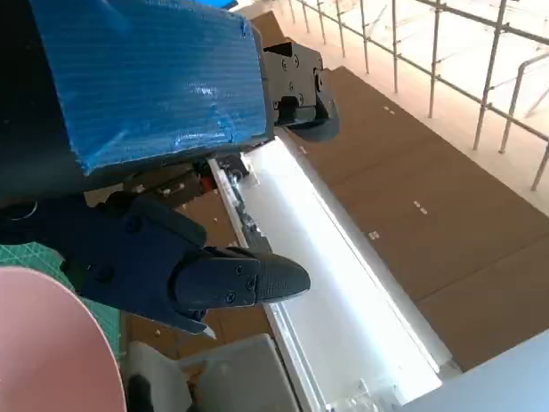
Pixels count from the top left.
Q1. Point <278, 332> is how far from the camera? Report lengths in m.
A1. 1.680 m, roughly.

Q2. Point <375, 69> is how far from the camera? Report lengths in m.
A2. 3.348 m, roughly.

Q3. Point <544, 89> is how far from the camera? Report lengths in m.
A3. 2.278 m, roughly.

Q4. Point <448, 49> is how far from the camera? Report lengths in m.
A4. 2.736 m, roughly.

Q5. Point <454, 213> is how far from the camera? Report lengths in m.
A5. 1.873 m, roughly.

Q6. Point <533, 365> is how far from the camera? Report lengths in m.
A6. 0.817 m, roughly.

